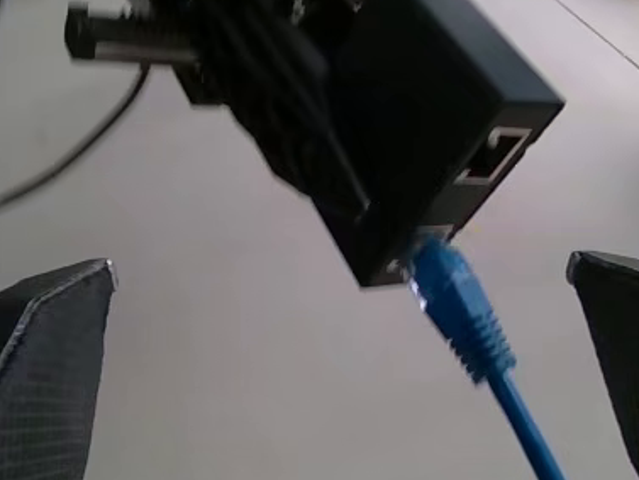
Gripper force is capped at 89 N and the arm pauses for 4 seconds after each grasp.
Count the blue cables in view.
One
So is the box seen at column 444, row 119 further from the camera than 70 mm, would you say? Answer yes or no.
Yes.
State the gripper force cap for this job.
89 N
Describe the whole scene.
A black box-shaped device with rectangular ports sits at the upper part of the view, with a blue cable plugged into one port and another port left empty. A thin dark cable curves off to the left over a plain pale surface. Dark gripper fingers show at both sides, and the picture is slightly blurry.
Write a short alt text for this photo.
A blue network cable is plugged into a black box above a pale surface, with dark gripper fingers at the left and right edges.
